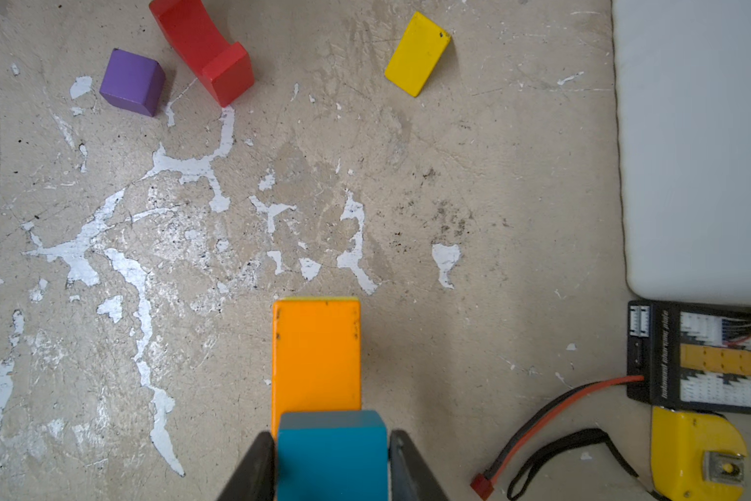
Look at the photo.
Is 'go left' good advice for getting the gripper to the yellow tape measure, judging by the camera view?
No

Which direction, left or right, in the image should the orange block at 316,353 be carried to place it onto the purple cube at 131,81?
Left

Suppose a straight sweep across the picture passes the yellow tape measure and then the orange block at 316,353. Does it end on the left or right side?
Left

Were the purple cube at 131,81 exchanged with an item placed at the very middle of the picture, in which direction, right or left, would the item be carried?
Left

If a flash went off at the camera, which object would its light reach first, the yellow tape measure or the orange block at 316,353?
The orange block

